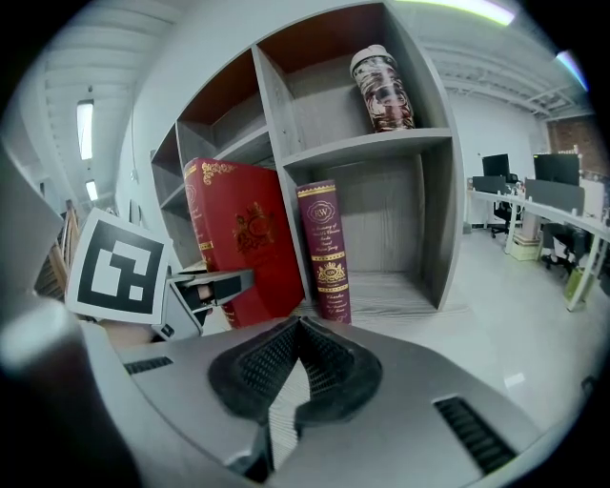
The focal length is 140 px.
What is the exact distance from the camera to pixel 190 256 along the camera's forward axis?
0.559 m

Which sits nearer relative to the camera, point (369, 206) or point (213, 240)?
point (213, 240)

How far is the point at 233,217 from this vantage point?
17.3cm

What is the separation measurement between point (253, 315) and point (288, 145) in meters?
0.279

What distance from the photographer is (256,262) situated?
0.200 m

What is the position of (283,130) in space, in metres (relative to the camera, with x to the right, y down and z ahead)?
(-0.035, -0.198, 0.207)

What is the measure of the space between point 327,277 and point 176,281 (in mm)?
157

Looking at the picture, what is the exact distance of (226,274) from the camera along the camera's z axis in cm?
14.2

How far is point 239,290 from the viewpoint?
159mm

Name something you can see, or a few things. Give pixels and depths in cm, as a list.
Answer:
- slimmer dark maroon book (324, 249): 16.3 cm

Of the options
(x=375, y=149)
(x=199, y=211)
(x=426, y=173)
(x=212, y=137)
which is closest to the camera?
(x=199, y=211)

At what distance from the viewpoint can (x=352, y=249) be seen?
347 millimetres

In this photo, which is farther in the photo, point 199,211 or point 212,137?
point 212,137

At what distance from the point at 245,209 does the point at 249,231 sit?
3.1 centimetres

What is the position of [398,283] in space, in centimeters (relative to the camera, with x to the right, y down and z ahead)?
(21.1, 8.5, 28.0)

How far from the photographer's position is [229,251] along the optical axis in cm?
16.7

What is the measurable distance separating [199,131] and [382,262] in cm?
65.5

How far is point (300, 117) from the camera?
0.873ft
